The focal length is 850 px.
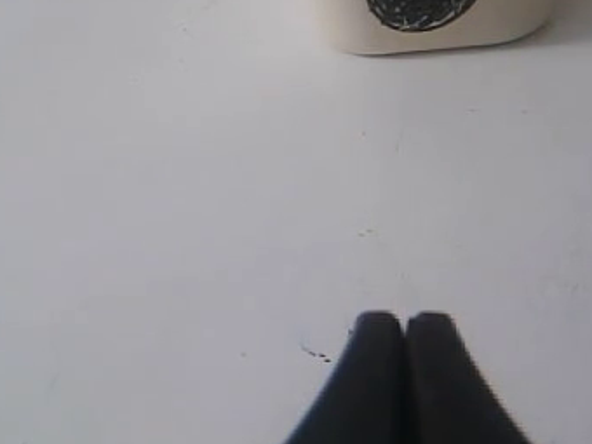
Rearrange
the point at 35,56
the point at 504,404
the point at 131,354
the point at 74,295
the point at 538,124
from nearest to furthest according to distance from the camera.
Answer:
1. the point at 504,404
2. the point at 131,354
3. the point at 74,295
4. the point at 538,124
5. the point at 35,56

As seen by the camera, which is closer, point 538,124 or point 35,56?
point 538,124

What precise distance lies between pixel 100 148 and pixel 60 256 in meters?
0.091

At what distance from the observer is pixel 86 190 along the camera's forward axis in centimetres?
45.7

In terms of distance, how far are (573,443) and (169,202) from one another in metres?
0.231

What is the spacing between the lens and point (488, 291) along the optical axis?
13.79 inches

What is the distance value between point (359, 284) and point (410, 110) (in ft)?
0.459

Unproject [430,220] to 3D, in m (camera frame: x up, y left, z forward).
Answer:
(0.001, -0.062, 0.392)

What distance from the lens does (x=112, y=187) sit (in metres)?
0.456

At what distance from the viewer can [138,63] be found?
564 millimetres

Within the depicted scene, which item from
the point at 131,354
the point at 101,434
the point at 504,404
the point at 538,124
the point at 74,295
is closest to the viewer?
the point at 504,404

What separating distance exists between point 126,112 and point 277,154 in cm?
11.3

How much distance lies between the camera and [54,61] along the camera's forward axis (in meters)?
0.584

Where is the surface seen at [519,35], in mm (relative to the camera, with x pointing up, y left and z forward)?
(113, -136, 505)

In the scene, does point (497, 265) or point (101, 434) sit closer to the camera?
point (101, 434)

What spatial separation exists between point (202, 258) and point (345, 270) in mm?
68

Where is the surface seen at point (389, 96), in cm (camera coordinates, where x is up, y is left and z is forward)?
(7.2, -5.3, 48.5)

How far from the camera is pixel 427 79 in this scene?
1.616ft

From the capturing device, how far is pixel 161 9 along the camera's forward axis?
0.625m

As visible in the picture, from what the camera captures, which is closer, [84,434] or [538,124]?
[84,434]

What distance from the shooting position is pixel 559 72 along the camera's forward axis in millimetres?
477

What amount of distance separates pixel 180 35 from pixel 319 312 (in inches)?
11.66

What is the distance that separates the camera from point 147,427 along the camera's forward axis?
1.074ft
